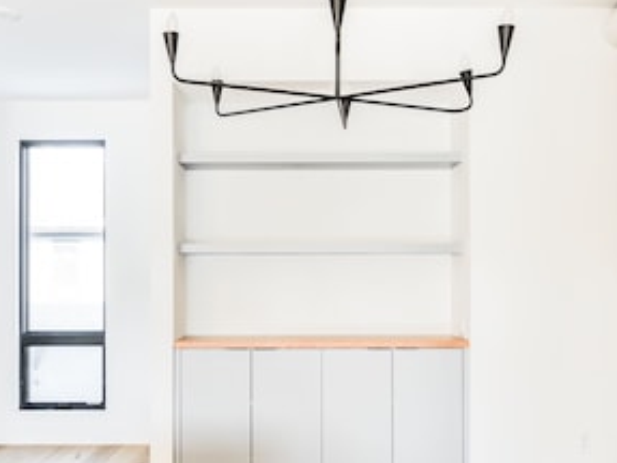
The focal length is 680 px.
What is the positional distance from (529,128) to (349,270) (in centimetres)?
125

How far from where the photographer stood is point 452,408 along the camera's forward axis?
3.43 m

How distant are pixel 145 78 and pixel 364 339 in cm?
241

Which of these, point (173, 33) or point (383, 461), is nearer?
point (173, 33)

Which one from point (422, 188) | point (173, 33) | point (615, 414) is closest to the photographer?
point (173, 33)

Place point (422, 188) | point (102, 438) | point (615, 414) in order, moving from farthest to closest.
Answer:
point (102, 438) > point (422, 188) > point (615, 414)

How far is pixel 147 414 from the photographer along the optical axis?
204 inches

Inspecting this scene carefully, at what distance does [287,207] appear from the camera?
398 centimetres

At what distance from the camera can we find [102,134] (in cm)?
536

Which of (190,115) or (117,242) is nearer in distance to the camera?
(190,115)

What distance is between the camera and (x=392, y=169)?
12.9ft

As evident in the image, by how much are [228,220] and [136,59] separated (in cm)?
122

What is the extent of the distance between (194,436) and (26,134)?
3.06 m

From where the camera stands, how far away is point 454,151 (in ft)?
12.2

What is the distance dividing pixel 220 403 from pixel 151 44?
1.86 metres

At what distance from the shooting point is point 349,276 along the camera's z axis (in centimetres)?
393

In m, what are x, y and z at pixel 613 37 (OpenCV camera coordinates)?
(1.52, -0.95, 3.40)

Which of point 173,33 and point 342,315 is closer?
point 173,33

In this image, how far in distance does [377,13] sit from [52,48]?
6.39ft

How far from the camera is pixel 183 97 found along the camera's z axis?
384 cm

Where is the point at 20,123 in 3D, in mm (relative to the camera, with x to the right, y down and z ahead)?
(-2198, -810, 5380)

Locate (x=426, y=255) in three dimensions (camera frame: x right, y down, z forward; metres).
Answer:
(0.68, 0.14, 3.89)

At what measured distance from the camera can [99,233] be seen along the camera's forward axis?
17.7 ft
